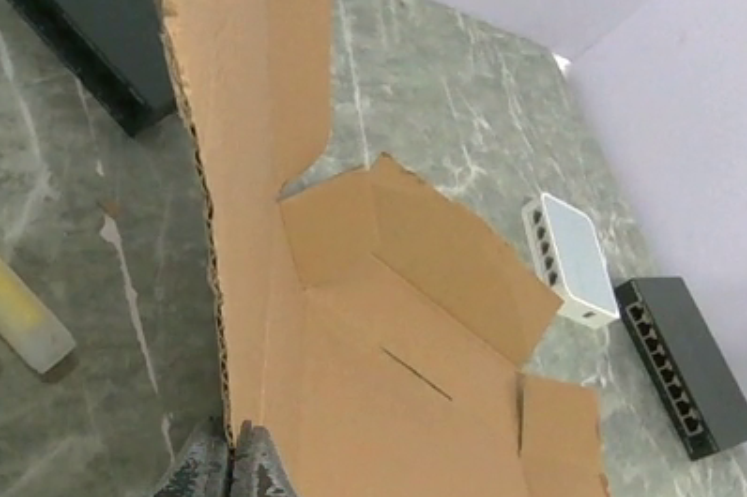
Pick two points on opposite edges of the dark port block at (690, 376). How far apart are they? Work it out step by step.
True size ~ 15.8 cm
Edges: (642, 278), (727, 449)
Size in the image = sqrt((727 - 642)**2 + (449 - 278)**2) = 191 px
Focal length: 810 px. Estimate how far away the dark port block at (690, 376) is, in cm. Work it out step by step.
Distance from the camera = focal length * true size / size in the image = 810 * 15.8 / 191 = 67.0 cm
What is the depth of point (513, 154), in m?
0.713
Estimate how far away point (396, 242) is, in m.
0.531
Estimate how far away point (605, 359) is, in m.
0.651
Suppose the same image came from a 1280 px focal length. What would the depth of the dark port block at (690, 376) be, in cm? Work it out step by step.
Distance from the camera = focal length * true size / size in the image = 1280 * 15.8 / 191 = 105.9 cm
